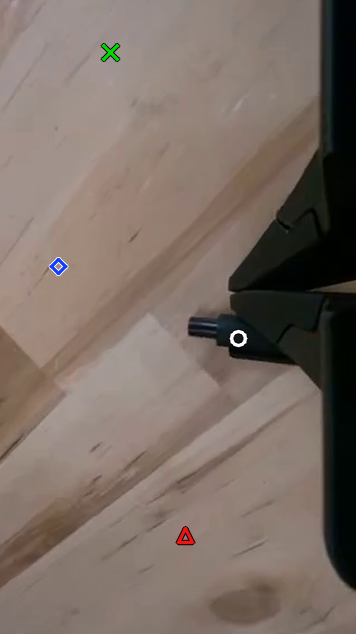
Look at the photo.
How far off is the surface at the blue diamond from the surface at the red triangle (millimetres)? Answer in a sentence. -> Between the surface at the red triangle and the surface at the blue diamond, the distance is 112 millimetres.
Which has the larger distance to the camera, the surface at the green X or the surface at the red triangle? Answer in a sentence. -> Comparing the surface at the red triangle and the surface at the green X, the more distant object is the surface at the red triangle.
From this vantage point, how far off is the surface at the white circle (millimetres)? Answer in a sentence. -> The surface at the white circle sits 110 millimetres from the camera.
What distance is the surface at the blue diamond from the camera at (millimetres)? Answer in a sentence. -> The image puts the surface at the blue diamond at a depth of 127 millimetres.
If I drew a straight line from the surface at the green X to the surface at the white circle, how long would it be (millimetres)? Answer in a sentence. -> distance from the surface at the green X to the surface at the white circle is roughly 91 millimetres
